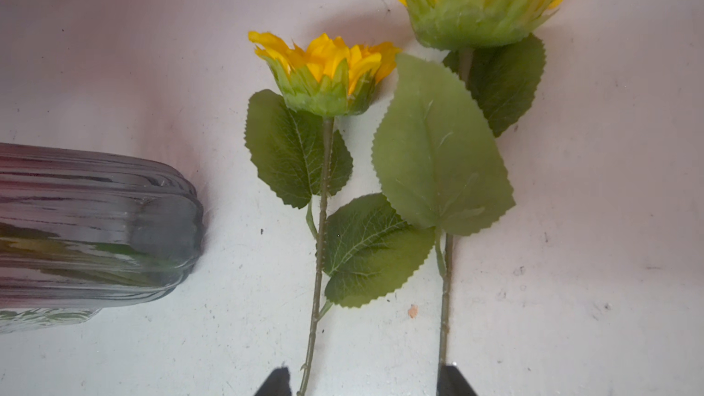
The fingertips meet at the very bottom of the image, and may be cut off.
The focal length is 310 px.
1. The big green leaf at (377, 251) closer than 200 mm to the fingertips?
Yes.
